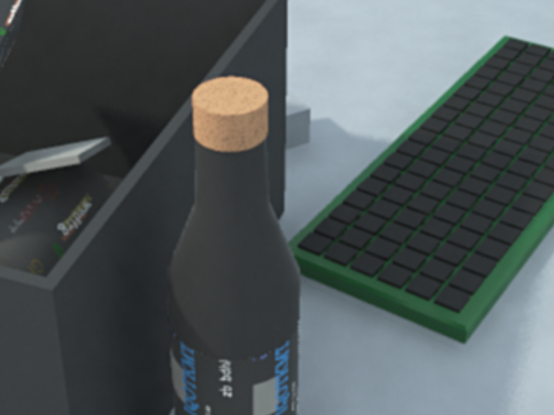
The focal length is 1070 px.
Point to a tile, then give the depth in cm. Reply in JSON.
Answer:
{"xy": [50, 158], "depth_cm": 59.8}

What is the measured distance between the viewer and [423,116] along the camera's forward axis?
82.9 centimetres

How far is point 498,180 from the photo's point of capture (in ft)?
2.482

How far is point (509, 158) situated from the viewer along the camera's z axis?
0.778m

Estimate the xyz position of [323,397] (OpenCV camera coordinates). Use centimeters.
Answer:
(2.5, 10.6, 61.3)

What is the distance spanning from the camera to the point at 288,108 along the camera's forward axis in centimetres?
80.6

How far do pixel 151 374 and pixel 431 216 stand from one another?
252 millimetres

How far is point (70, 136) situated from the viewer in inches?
30.34

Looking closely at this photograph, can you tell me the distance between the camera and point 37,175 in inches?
24.99

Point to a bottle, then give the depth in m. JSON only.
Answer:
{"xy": [233, 319], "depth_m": 0.459}

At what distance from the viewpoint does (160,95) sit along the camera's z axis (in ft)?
2.372

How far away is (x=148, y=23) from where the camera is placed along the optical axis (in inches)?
27.28

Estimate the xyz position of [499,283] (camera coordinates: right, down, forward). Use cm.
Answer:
(13.5, 4.6, 67.4)
